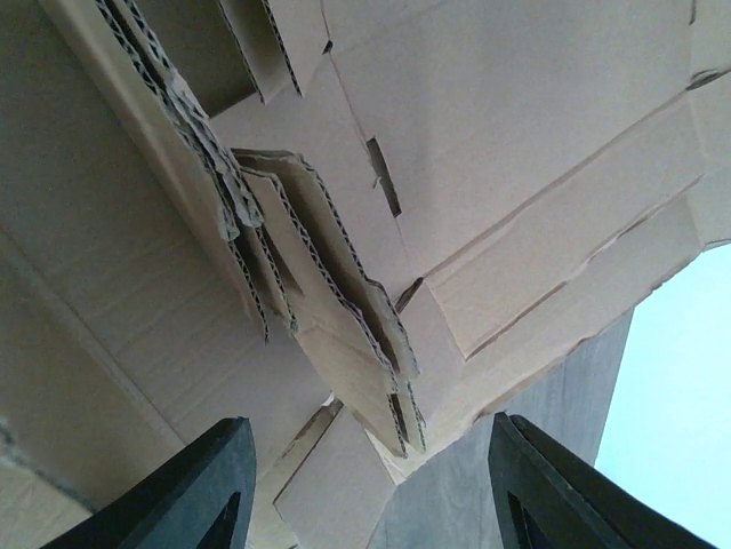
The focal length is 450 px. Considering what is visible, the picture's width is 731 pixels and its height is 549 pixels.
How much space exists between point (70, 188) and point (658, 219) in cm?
30.7

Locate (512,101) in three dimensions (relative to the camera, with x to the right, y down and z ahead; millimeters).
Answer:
(55, -68, 171)

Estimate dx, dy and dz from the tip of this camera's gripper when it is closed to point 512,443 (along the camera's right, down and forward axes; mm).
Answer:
(25, -5, -15)

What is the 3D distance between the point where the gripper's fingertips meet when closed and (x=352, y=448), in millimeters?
118

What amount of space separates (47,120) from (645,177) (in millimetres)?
244

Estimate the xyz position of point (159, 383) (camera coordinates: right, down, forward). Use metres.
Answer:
(-0.070, 0.035, 0.148)

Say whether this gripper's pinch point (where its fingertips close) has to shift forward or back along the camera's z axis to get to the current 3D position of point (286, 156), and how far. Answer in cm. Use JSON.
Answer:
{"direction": "back", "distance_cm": 1.9}

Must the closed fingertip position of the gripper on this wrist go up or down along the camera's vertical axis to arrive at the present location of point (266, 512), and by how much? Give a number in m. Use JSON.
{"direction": "down", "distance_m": 0.064}

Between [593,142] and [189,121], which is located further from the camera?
[593,142]

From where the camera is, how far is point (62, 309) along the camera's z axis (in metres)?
0.120

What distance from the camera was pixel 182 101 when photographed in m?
0.070

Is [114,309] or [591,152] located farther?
[591,152]

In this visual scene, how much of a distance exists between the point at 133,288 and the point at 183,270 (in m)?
0.015

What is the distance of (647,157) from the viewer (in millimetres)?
218

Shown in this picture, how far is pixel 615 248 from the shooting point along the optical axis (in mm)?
268

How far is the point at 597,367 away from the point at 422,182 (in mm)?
300

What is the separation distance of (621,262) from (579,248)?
7.9 cm

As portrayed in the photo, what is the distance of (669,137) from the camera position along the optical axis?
222mm

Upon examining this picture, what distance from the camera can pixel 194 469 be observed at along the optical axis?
6.8 centimetres

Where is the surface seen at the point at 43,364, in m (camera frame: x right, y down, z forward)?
(-0.087, 0.023, 0.117)

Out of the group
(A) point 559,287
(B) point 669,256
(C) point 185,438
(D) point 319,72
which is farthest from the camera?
(B) point 669,256

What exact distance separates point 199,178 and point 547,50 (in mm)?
151

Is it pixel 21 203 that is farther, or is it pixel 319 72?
pixel 319 72

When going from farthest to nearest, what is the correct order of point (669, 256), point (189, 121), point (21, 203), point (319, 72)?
point (669, 256) → point (319, 72) → point (21, 203) → point (189, 121)

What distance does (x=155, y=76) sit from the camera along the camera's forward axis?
0.069 meters

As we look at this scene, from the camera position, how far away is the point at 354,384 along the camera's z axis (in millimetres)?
119

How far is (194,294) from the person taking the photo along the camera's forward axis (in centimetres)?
14.6
